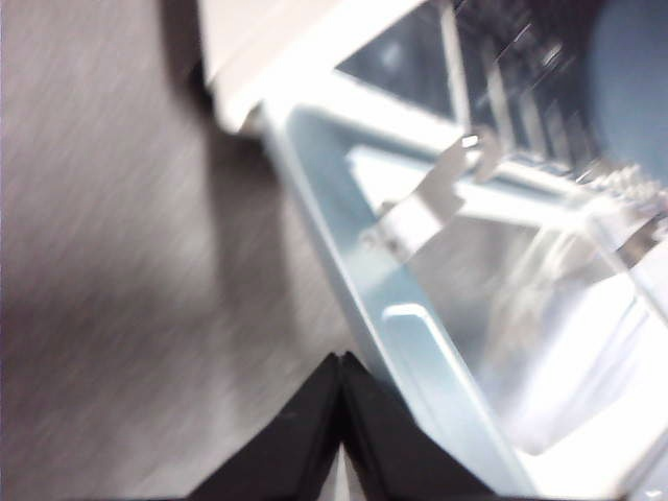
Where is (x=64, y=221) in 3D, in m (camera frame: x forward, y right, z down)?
(0.146, -0.085, -0.009)

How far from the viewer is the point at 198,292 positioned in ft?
0.563

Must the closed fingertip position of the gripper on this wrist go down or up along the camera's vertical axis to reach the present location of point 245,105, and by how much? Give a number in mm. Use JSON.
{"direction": "up", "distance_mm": 73}

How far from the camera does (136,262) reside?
15.8 centimetres

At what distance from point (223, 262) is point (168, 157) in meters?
0.044

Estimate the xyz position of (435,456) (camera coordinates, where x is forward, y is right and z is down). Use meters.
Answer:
(0.073, 0.014, 0.031)

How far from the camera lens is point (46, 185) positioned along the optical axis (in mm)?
145

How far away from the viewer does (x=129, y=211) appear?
161 mm

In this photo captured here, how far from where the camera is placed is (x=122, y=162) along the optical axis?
163 mm

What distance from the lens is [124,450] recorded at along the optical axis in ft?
0.469

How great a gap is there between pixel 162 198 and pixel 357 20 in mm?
93

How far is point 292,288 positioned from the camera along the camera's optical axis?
20.3 cm

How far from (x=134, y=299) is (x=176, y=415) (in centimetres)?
4.1

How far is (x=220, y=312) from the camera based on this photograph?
0.578 ft

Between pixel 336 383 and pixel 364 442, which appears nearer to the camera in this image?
pixel 364 442

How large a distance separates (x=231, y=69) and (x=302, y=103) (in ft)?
0.100

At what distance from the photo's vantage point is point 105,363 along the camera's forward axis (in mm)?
145

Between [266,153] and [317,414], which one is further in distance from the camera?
[266,153]

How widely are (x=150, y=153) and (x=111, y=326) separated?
0.063 m

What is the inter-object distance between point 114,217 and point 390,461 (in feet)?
0.412

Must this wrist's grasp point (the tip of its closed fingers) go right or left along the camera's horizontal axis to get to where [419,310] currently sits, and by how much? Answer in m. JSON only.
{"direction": "right", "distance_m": 0.021}

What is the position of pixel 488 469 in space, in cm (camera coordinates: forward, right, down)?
(12.0, 3.7, 5.5)

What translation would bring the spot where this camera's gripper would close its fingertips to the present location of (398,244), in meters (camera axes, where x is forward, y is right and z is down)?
(0.024, 0.016, -0.032)

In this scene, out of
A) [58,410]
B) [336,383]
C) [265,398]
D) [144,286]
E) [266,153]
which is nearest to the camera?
[336,383]

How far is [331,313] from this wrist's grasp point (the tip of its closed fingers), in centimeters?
9.3

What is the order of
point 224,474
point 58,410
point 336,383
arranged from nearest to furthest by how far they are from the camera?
point 224,474 → point 336,383 → point 58,410

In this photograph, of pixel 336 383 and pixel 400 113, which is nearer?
pixel 336 383
